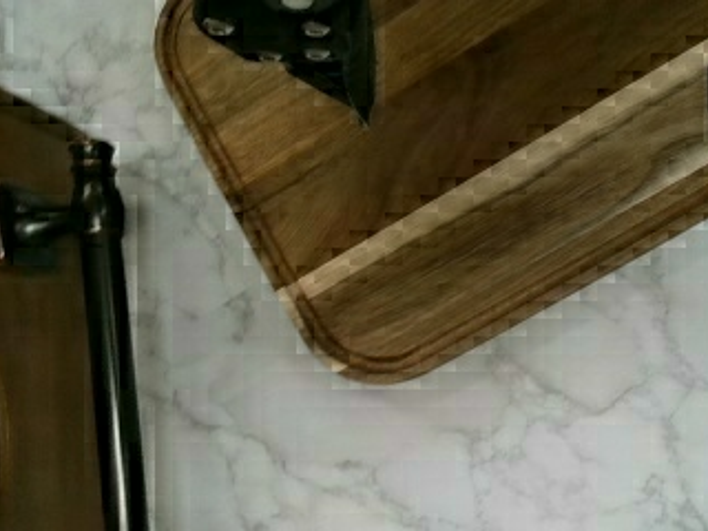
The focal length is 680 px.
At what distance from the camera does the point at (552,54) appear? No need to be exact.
0.41 m
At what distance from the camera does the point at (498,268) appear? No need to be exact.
0.40 m
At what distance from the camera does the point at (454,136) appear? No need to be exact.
0.42 m
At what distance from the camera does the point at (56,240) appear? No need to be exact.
0.41 m
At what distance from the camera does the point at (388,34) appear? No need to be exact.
0.44 m
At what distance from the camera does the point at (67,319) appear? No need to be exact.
0.42 m
